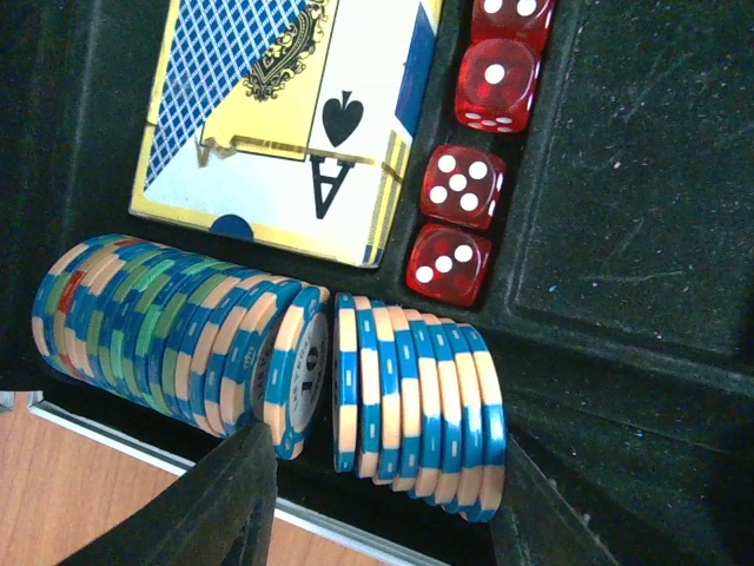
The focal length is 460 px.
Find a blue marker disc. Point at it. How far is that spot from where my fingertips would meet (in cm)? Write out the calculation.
Where the fingertips would meet: pixel (379, 453), depth ≈ 9.5 cm
Blue marker disc: pixel (299, 354), depth ≈ 9.4 cm
Forward = object depth - fingertip depth = 9.4 - 9.5 = -0.1 cm
Right of the fingertips ≈ -1.6 cm
Down from the fingertips ≈ -2.1 cm
Straight-line distance = √(forward² + right² + down²) = √((-0.1)² + (-1.6)² + (-2.1)²) = 2.6 cm
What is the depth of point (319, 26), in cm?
10.0
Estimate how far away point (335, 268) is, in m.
0.109
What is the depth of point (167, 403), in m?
0.101
